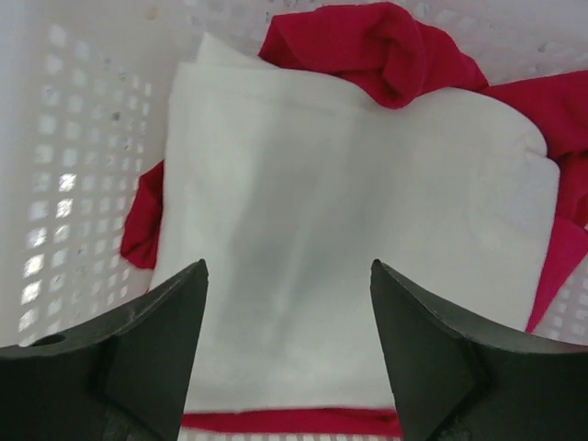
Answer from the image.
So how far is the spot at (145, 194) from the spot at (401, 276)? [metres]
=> Close to 0.151m.
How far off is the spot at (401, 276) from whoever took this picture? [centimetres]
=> The camera is 12.4cm from the spot at (401, 276).
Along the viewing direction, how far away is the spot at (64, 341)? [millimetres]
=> 73mm or so.
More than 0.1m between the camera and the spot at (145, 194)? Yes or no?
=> Yes.
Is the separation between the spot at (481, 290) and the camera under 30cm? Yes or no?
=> Yes.
